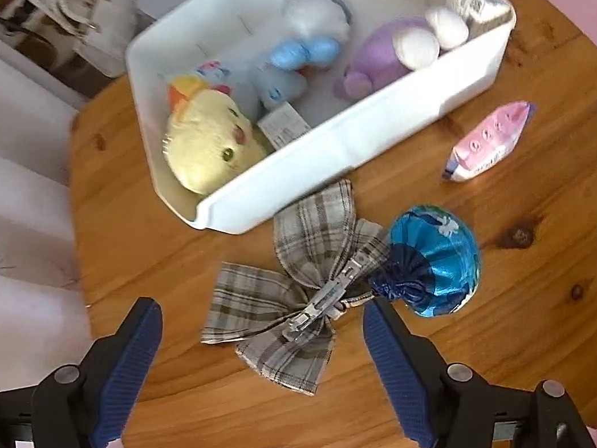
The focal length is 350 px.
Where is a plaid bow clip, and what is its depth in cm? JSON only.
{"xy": [281, 315], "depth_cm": 25.8}
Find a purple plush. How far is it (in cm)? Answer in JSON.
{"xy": [377, 66], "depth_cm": 25.4}
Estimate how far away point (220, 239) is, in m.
0.30
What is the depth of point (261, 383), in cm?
24.8
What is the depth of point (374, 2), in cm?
32.0
